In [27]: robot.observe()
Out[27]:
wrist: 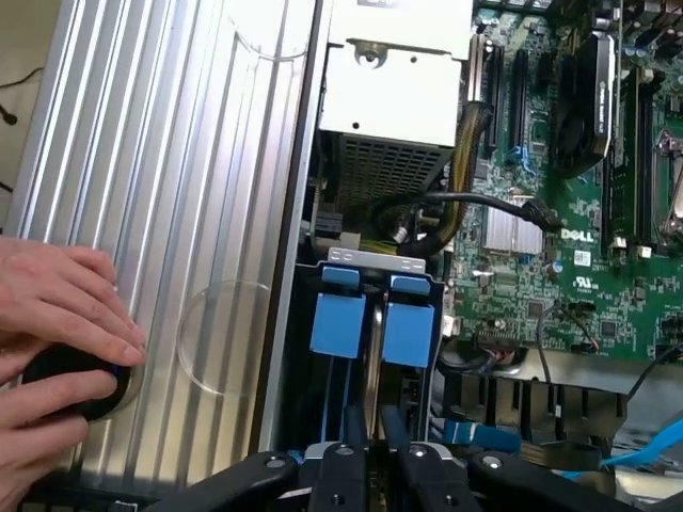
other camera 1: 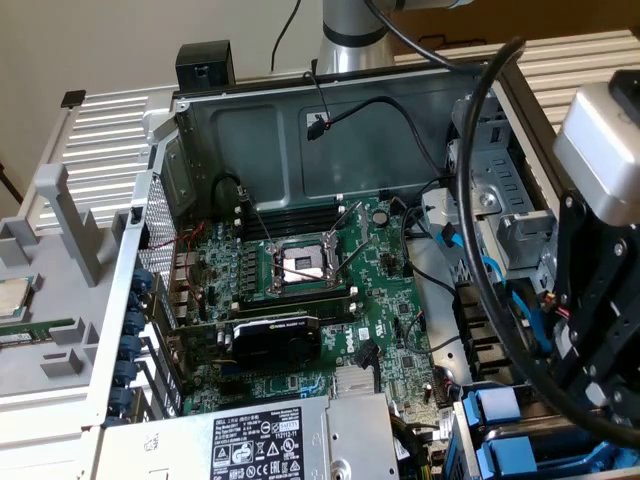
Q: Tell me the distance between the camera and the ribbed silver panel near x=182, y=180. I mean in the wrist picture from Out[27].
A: Approx. 0.365 m.
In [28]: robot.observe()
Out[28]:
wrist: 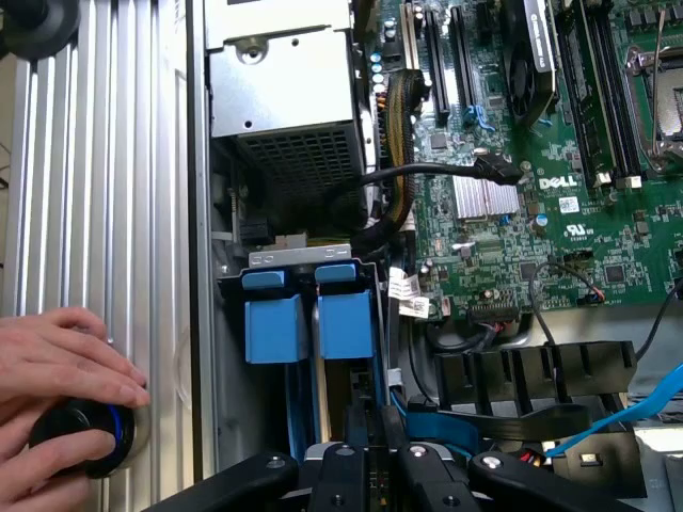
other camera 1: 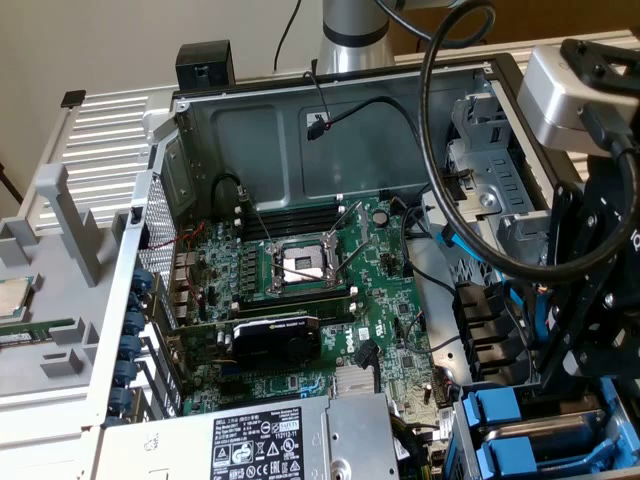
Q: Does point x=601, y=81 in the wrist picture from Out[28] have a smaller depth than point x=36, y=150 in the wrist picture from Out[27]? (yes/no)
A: Yes.
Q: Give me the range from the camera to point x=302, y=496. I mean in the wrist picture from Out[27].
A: Approx. 0.091 m.
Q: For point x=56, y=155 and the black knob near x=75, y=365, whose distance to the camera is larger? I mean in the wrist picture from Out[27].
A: Point x=56, y=155.
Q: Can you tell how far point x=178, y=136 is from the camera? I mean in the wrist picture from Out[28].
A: Approx. 0.381 m.
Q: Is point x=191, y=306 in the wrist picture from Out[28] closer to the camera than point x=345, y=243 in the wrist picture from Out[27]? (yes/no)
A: Yes.
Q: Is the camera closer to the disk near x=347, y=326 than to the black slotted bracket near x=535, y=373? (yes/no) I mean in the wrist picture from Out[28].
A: Yes.
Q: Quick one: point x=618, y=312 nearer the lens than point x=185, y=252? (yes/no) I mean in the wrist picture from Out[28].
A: Yes.
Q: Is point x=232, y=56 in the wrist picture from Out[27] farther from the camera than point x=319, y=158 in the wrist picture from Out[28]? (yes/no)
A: Yes.
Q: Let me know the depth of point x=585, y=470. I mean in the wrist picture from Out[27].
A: Approx. 0.176 m.
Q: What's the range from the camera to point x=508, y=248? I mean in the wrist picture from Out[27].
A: Approx. 0.325 m.
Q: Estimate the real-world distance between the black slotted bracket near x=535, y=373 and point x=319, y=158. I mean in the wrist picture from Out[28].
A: Approx. 0.160 m.
